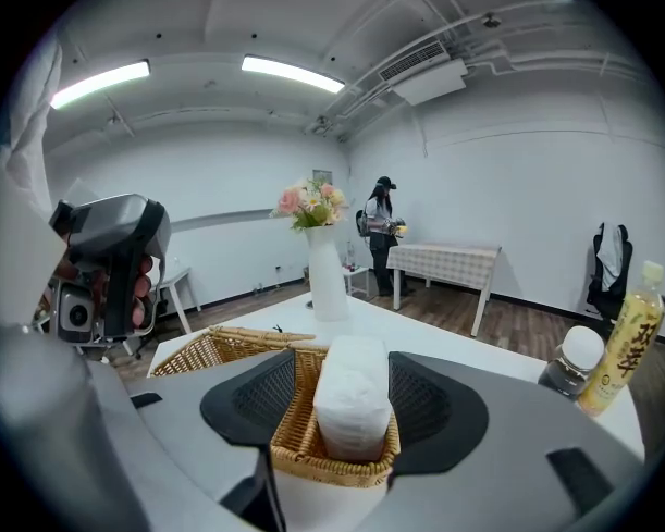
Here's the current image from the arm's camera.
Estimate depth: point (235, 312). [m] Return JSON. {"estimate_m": 2.17}
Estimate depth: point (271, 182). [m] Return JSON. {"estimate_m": 2.58}
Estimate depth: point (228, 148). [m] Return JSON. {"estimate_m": 2.07}
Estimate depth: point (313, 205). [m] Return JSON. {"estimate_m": 0.28}
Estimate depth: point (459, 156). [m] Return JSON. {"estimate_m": 1.59}
